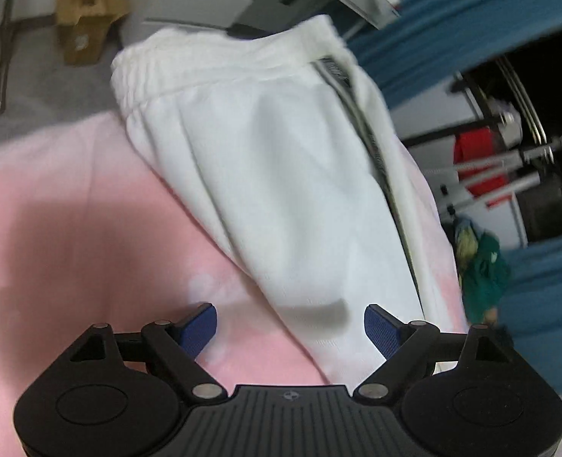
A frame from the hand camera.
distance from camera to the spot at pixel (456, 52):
1.16 m.
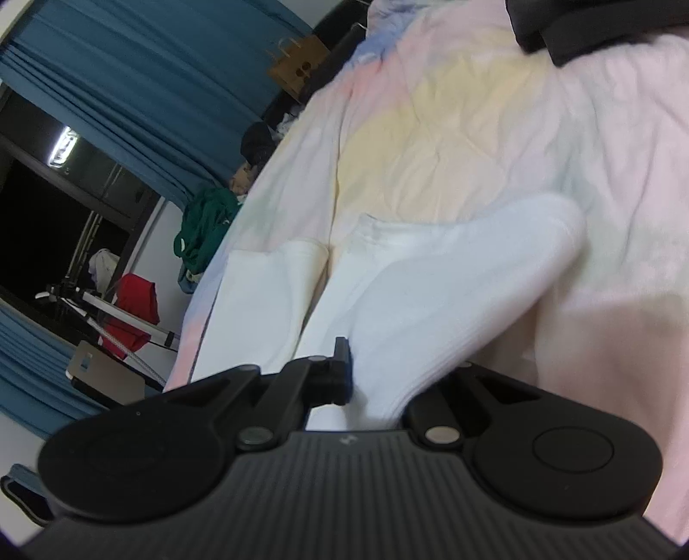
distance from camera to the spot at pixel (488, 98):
0.28 m.
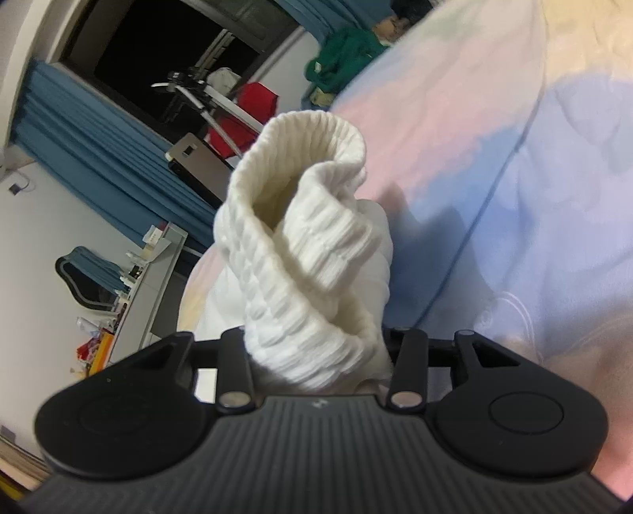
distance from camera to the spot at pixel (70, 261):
1.43 m.
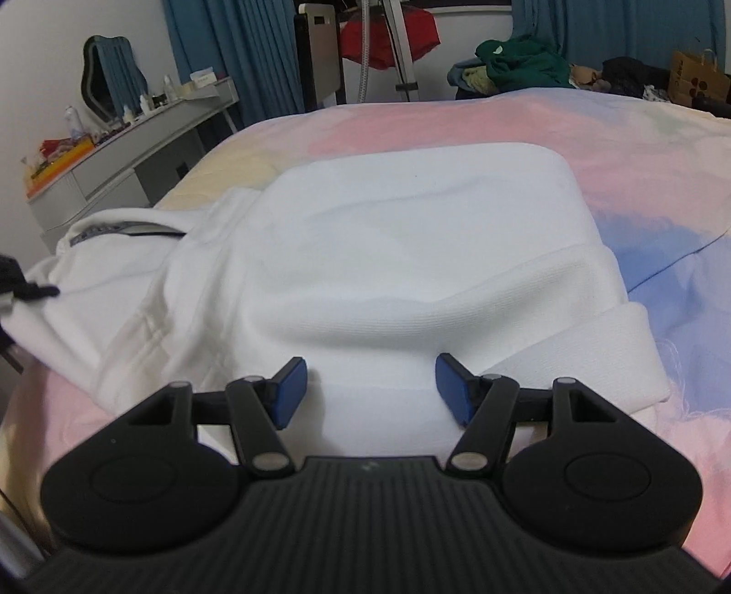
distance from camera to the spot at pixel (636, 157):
0.33 m.
